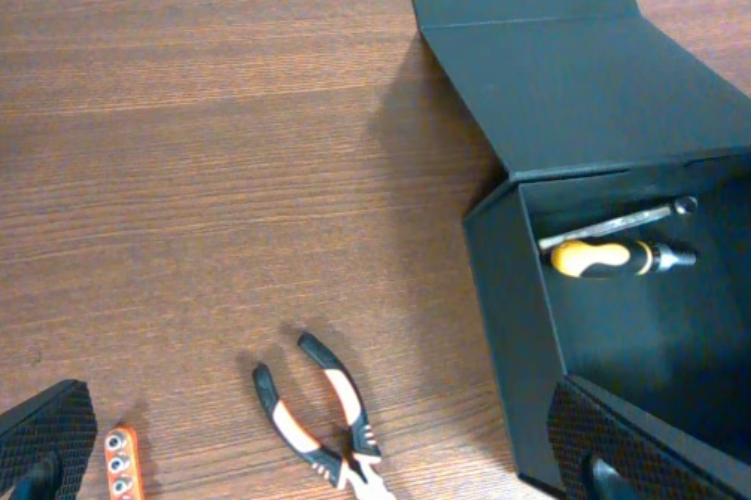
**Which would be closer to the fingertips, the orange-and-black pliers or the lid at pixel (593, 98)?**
The orange-and-black pliers

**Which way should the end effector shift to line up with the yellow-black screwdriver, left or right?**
Right

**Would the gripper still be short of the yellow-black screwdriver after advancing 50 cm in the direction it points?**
No

